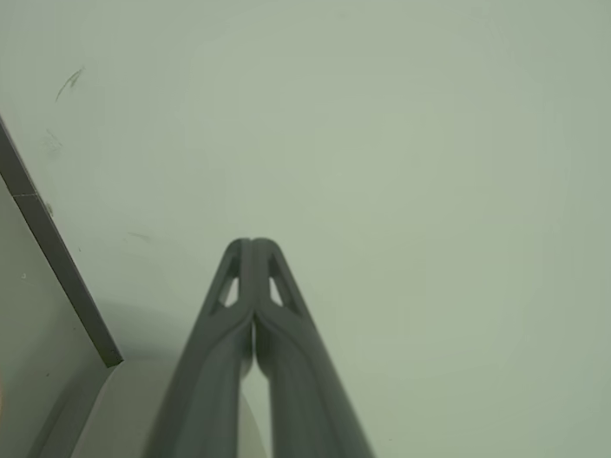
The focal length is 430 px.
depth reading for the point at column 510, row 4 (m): 0.45
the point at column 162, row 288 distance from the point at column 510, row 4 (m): 0.64
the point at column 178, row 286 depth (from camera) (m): 0.72
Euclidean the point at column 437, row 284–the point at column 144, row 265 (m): 0.47
